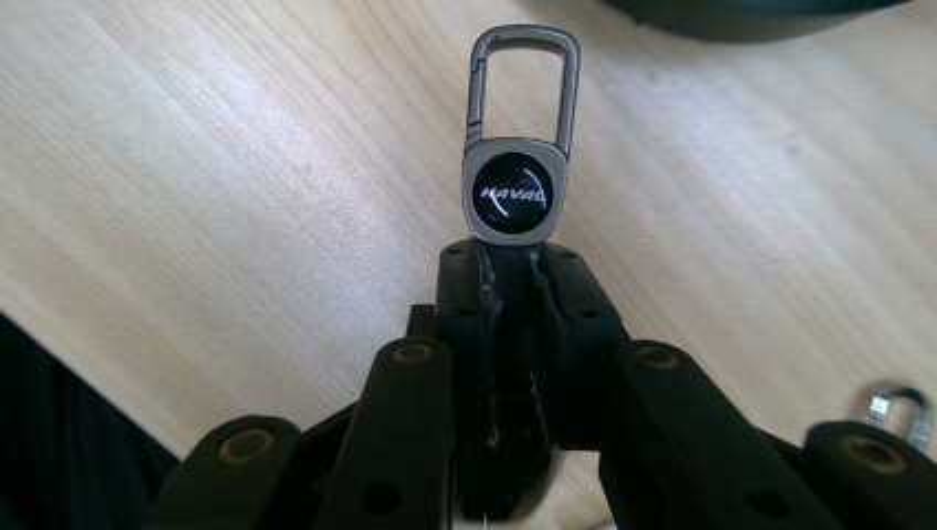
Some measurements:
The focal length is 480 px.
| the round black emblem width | 14mm |
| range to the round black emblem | 90mm |
